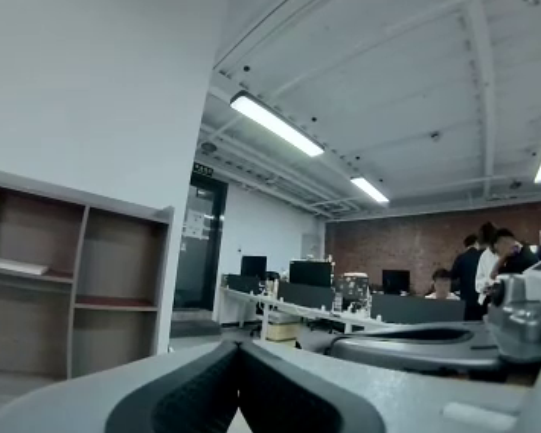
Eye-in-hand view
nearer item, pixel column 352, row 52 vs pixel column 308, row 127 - pixel column 352, row 52
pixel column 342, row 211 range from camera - 5.74 m
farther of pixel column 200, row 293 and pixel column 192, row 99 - pixel column 200, row 293
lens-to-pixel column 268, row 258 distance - 4.84 m
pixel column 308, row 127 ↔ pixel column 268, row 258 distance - 2.87 m
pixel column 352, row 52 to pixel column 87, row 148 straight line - 2.10 m
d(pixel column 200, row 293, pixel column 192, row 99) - 3.63 m
